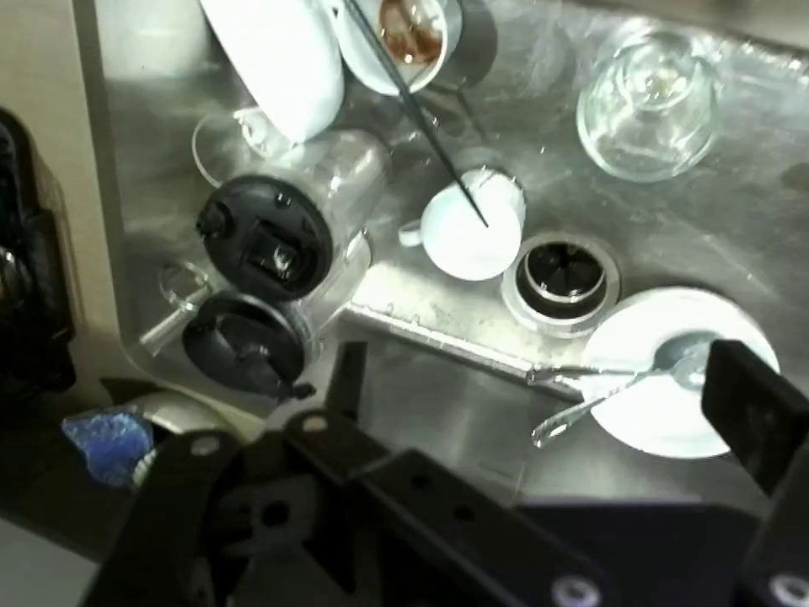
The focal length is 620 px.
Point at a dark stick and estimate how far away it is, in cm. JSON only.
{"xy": [431, 138], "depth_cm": 55.9}
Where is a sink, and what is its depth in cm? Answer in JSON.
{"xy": [768, 254], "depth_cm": 54.5}
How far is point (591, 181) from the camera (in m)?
0.566
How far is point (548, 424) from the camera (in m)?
0.617
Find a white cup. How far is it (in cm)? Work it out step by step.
Position in the image: (460, 249)
Edge pixels: (455, 276), (491, 169)
Size in the image = √((491 - 455)² + (276 - 169)²) = 113 px
True size ≈ 10.6 cm
Distance from the camera = focal length × true size / size in the image = 620 × 10.6 / 113 = 58.2 cm
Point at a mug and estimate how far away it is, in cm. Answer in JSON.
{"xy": [452, 38], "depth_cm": 50.4}
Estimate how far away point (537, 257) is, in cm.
63.6
